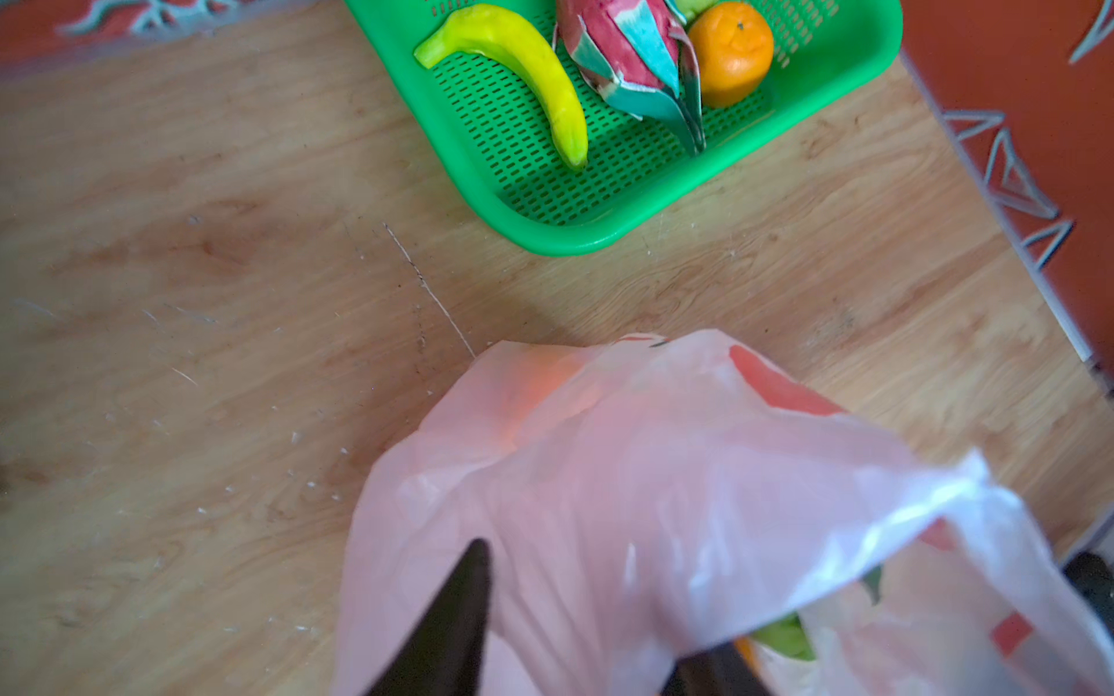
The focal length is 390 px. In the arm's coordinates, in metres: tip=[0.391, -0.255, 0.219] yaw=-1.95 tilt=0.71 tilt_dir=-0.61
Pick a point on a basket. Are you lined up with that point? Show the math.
Basket: at (602, 238)
Going straight down, the gripper lands at: (562, 558)
Offset right in the picture ≈ 0.044 m
Offset up in the picture ≈ 0.130 m
Picture right, in the arm's axes = (cos(yaw), sin(yaw)) = (cos(-1.95), sin(-1.95)) = (-0.370, -0.929)
Picture up, in the arm's axes = (-sin(yaw), cos(yaw)) = (0.929, -0.370)
Move = offset right * picture right + offset up * picture up = 0.044 * (-0.370, -0.929) + 0.130 * (0.929, -0.370) = (0.104, -0.089) m
Goal = tip + move = (0.391, -0.255) + (0.104, -0.089) = (0.495, -0.344) m
Length of the move = sqrt(0.104^2 + (-0.089)^2) = 0.137 m
Lined up (within 0.02 m)? 0.137 >= 0.02, so no
